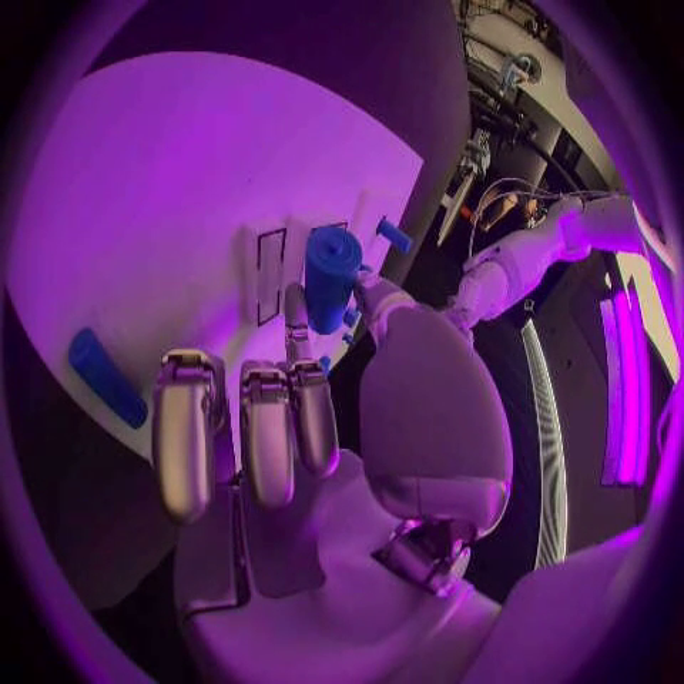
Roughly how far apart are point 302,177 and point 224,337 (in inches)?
3.86

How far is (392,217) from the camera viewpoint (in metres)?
0.248

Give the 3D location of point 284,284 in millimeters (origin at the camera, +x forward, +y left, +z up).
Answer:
(125, 36, 31)

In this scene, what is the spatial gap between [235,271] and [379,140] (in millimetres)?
149

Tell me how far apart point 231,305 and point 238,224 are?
4.3cm

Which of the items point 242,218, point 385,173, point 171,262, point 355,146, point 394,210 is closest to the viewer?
point 171,262

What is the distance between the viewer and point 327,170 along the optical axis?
111 millimetres

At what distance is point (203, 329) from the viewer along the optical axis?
0.100 m

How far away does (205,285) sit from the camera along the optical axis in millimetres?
87

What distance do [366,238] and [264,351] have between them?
15.5cm

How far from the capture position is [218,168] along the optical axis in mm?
60

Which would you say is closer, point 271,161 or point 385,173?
point 271,161

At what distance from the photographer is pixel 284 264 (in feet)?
0.374

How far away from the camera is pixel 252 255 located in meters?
0.095

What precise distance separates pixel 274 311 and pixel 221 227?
0.202 ft

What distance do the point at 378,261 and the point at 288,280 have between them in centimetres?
21.6

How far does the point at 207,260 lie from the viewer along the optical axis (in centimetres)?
8.1

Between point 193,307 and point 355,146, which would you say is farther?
point 355,146

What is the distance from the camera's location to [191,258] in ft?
0.239

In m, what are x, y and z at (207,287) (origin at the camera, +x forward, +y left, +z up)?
(0.089, 0.070, 0.023)

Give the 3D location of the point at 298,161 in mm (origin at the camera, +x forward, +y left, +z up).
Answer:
(91, 22, 83)

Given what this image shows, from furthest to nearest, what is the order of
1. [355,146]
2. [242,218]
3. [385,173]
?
[385,173], [355,146], [242,218]

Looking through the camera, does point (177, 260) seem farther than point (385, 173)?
No
